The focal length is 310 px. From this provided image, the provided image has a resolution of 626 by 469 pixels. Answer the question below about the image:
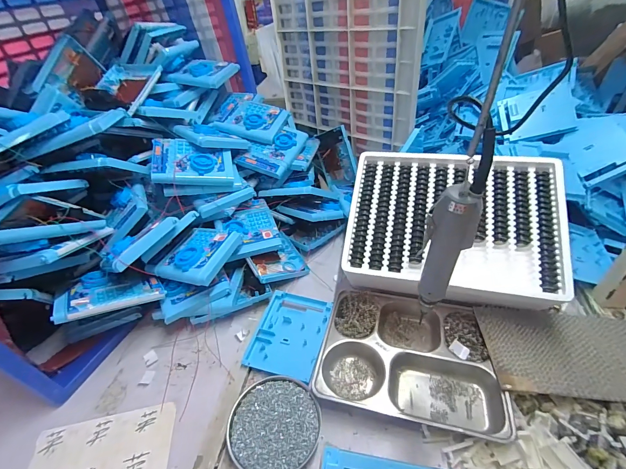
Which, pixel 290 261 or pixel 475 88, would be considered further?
pixel 475 88

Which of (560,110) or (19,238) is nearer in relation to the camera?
(19,238)

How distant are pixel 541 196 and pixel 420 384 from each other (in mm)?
379

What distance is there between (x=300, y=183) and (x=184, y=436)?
0.537m

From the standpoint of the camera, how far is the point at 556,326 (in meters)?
0.527

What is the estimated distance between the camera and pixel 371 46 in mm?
679

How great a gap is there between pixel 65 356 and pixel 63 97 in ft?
1.697

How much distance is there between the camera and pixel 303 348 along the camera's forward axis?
551 millimetres

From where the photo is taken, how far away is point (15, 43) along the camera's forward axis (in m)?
0.719

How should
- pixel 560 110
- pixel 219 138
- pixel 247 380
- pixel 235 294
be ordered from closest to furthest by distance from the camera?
pixel 247 380 < pixel 235 294 < pixel 219 138 < pixel 560 110

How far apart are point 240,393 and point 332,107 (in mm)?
720

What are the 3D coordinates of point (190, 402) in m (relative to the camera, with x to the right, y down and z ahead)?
(-0.199, 0.275, 0.503)

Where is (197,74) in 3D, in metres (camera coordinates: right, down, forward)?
(-0.300, -0.414, 0.798)

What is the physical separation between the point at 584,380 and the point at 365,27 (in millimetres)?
752

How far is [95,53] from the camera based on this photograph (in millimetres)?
727

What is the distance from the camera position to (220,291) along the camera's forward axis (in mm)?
588

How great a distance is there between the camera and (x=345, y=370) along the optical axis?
1.719 feet

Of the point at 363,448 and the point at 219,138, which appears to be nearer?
the point at 363,448

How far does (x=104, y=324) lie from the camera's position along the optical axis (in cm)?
60.5

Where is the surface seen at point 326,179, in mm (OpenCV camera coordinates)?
(42, -169, 943)

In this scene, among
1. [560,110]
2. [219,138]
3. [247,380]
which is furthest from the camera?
[560,110]

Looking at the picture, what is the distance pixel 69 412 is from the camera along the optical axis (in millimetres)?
511

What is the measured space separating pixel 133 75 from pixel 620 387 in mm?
1109
